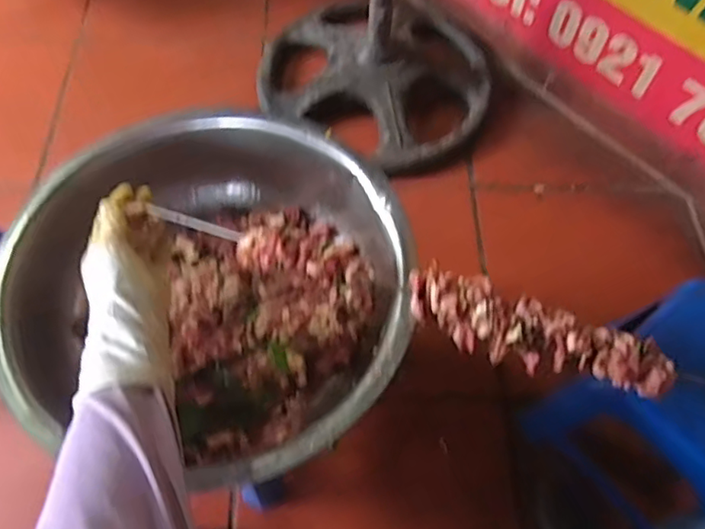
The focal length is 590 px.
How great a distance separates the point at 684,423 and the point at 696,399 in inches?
1.18

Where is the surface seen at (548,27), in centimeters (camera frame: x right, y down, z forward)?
(37.8, -45.9, 114.1)

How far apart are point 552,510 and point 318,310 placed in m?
0.46

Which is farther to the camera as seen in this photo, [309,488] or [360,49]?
[360,49]

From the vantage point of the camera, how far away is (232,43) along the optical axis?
1349mm

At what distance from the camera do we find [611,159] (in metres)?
1.17

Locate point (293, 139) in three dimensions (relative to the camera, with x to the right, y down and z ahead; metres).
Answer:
(-0.068, -0.143, 0.672)

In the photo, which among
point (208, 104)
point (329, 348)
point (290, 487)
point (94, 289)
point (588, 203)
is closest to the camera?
point (94, 289)

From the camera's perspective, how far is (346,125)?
4.677 ft

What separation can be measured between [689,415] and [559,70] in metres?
0.76

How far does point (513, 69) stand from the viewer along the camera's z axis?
1250 mm

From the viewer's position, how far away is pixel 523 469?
0.85 metres

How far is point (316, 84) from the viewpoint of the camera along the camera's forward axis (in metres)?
1.15

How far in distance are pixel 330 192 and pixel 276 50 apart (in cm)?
66.0

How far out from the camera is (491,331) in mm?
553

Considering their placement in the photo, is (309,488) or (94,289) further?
(309,488)

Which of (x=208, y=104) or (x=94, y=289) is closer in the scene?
(x=94, y=289)

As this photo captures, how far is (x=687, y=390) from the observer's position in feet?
2.16

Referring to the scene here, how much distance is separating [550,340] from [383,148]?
2.104 feet

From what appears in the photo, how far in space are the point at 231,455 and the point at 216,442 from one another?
0.062ft

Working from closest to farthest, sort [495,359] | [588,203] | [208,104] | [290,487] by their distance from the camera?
[495,359] → [290,487] → [588,203] → [208,104]

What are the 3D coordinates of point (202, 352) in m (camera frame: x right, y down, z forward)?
(-0.157, 0.092, 0.612)

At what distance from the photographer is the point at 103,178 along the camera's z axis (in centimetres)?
61.9
